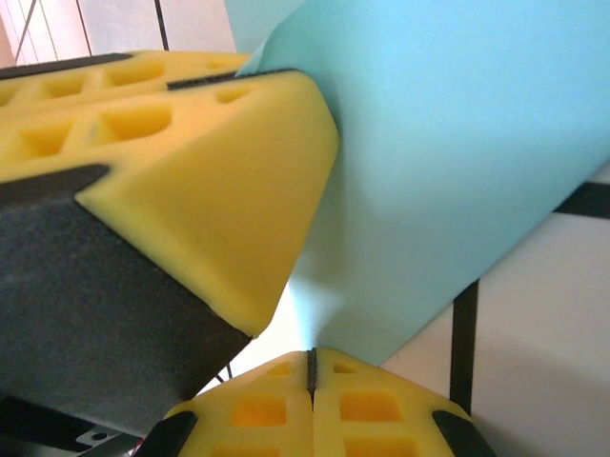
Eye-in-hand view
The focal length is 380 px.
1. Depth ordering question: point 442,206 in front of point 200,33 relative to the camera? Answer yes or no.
Yes
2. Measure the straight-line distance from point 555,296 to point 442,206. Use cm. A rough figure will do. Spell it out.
Two centimetres
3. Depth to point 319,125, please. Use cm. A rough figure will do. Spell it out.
Six centimetres
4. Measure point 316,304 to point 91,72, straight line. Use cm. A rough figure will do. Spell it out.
Six centimetres
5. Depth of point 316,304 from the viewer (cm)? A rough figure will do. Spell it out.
Nine centimetres
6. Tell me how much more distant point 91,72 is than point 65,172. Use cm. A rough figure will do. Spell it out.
Two centimetres
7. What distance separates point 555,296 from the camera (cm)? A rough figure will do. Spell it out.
Five centimetres
